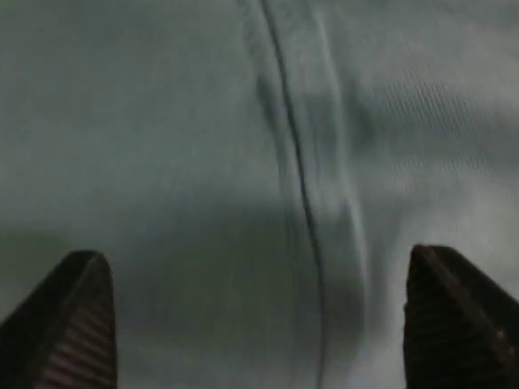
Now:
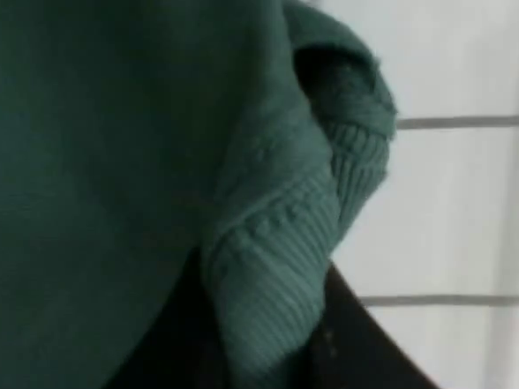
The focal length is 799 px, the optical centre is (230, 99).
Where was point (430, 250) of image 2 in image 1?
out of view
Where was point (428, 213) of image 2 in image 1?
out of view
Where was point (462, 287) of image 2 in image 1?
out of view
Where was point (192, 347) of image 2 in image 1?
on the gripper
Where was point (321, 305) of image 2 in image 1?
on the gripper
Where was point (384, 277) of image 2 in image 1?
out of view
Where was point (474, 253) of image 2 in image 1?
out of view
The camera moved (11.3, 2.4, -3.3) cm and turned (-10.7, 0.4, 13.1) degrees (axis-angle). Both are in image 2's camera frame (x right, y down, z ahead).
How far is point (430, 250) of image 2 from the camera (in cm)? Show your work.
Same point in image 1: out of view, so can't triangulate
Depth by eye ≈ 17.2 cm
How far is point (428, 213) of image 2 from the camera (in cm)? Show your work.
Same point in image 1: out of view, so can't triangulate
Depth by eye ≈ 17.1 cm
